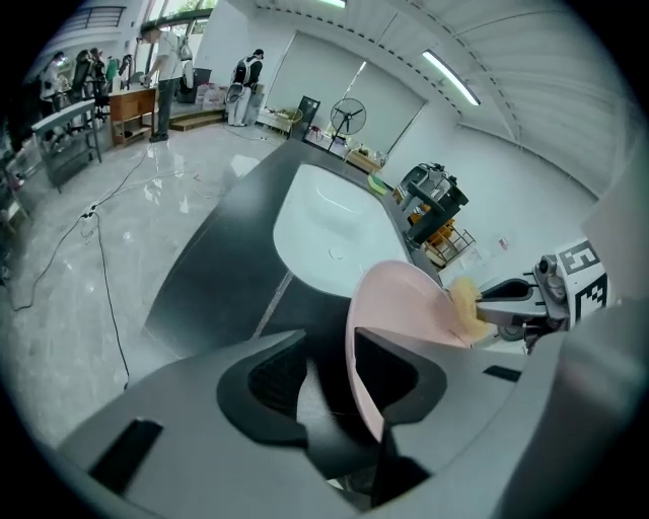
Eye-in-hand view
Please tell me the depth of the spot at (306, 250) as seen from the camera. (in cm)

39 cm.

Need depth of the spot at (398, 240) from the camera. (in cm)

38 cm.

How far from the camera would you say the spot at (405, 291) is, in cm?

17 cm.

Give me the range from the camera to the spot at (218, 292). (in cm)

12 cm.

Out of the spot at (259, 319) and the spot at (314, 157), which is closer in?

The spot at (259, 319).

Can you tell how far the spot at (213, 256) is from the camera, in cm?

14 cm.

